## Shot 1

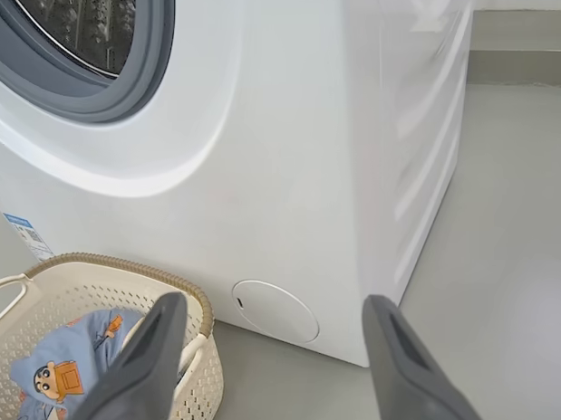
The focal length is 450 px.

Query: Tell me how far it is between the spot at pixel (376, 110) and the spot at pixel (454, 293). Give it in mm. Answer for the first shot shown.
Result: 323
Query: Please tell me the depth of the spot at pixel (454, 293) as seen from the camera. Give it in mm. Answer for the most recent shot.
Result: 556
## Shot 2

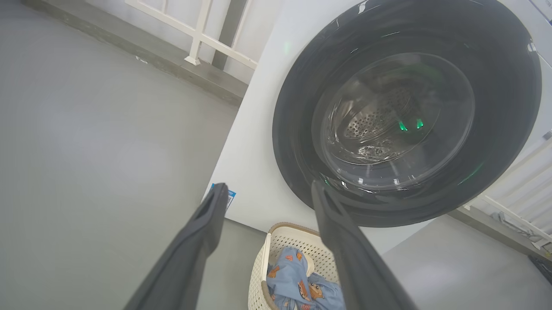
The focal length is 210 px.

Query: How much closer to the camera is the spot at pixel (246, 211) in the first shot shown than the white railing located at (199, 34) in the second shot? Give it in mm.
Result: 670
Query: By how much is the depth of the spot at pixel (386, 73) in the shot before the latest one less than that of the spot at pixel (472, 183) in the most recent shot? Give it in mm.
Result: 105
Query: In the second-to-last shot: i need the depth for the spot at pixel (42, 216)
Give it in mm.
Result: 598
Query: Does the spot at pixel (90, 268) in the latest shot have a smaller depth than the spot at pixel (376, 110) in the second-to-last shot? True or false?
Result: False.
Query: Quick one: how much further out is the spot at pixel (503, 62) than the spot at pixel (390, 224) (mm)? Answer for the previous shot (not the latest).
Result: 492
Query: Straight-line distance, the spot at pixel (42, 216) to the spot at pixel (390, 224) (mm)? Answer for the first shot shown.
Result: 459
